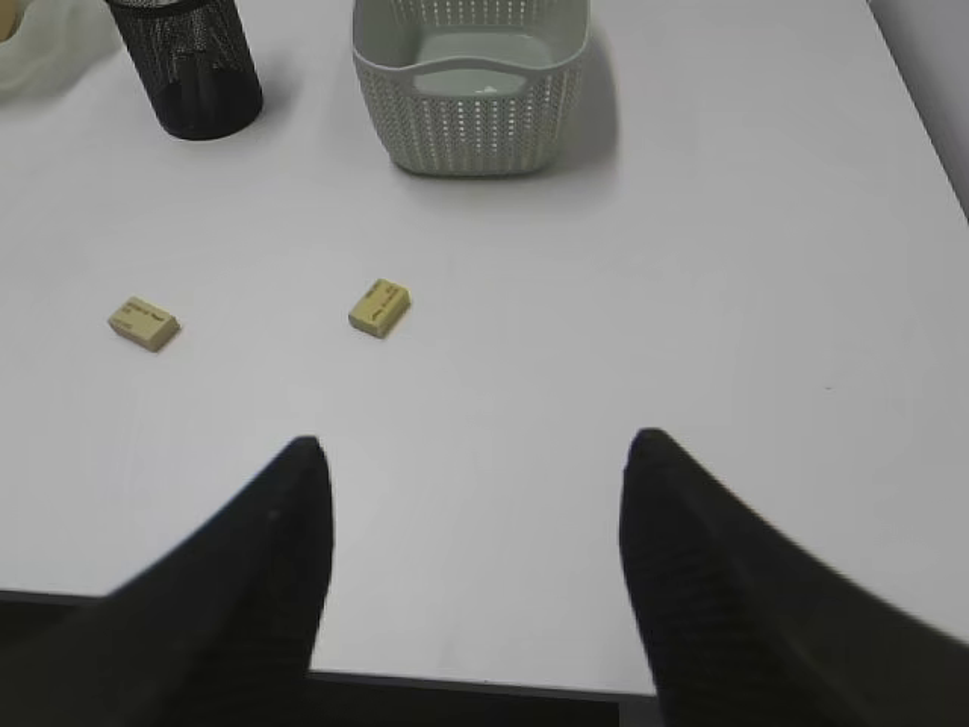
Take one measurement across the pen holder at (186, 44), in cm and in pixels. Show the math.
Physical size ≈ 7.4 cm
Edges: (141, 79), (244, 34)
Apparent size = √((244 - 141)² + (79 - 34)²) = 112 px
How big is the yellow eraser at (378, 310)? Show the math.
Physical size ≈ 3.4 cm
Edges: (363, 330), (399, 285)
Apparent size = √((399 - 363)² + (330 - 285)²) = 58 px
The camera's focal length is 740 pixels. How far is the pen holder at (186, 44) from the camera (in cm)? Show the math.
Distance = focal length × physical size / apparent size = 740 × 7.4 / 112 = 48.9 cm
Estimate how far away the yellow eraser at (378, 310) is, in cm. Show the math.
Distance = focal length × physical size / apparent size = 740 × 3.4 / 58 = 43.4 cm
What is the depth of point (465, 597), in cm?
32.8
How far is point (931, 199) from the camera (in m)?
0.475
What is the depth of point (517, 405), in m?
0.388
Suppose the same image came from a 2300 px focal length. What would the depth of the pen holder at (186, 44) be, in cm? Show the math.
Distance = focal length × physical size / apparent size = 2300 × 7.4 / 112 = 152.0 cm
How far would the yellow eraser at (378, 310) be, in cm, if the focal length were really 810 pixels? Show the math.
Distance = focal length × physical size / apparent size = 810 × 3.4 / 58 = 47.5 cm
